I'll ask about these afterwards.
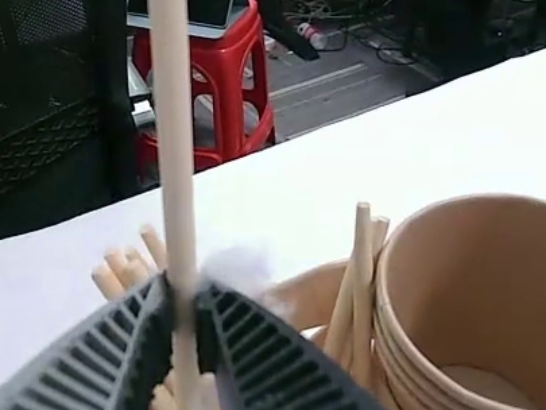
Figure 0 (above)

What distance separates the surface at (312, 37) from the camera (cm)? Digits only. 222.5
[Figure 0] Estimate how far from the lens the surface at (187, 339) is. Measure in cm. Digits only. 13.4
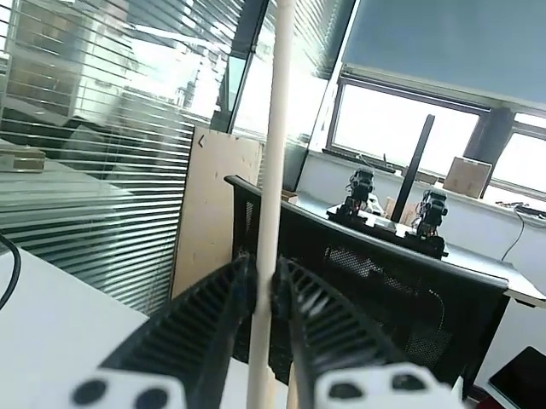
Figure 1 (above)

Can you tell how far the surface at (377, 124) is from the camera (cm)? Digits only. 225.0
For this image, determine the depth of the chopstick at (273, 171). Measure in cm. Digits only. 12.7
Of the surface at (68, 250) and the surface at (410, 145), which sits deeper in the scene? surface at (410, 145)
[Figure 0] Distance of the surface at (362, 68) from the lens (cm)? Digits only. 206.0
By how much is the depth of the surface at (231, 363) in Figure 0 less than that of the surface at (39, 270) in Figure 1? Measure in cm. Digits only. 42.0
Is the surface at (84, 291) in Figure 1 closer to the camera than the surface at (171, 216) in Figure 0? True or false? False.
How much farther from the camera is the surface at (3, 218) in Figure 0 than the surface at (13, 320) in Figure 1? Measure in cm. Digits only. 23.1
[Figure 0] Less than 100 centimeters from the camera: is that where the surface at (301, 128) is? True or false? False.
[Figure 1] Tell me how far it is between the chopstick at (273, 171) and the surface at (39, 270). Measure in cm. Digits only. 52.6
